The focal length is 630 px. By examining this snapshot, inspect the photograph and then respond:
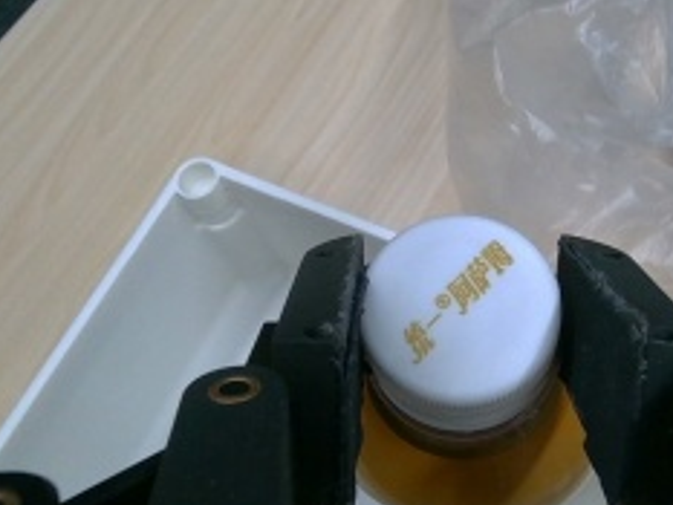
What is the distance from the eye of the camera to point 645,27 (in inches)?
8.28

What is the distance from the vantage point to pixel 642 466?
0.242 ft

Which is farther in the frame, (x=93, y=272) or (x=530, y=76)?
(x=93, y=272)

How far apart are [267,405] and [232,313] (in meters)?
0.255

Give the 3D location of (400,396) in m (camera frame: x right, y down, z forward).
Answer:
(0.010, 0.021, 0.092)

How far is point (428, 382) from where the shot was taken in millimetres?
88

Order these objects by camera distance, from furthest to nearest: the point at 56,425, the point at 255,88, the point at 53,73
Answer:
the point at 53,73
the point at 255,88
the point at 56,425

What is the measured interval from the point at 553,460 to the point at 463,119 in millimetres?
194

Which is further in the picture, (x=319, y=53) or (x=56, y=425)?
(x=319, y=53)

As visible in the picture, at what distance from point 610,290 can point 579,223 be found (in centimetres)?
19.7

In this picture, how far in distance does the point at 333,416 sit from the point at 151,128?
33.5 cm

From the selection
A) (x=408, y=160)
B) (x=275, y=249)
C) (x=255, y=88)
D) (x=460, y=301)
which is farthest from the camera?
(x=255, y=88)

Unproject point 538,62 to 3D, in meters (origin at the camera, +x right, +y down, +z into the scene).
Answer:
(0.076, -0.072, 0.228)

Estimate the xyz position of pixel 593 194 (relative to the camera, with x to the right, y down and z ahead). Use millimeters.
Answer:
(110, -25, 257)

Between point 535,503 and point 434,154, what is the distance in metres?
0.250

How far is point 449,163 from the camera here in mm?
331

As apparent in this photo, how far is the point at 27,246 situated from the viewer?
0.364 m

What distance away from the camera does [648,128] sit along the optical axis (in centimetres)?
21.1

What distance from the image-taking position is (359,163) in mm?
342

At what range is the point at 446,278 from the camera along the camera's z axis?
3.66 inches

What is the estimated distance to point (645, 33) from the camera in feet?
0.689

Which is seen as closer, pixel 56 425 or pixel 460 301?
pixel 460 301

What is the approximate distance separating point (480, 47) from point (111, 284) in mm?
170
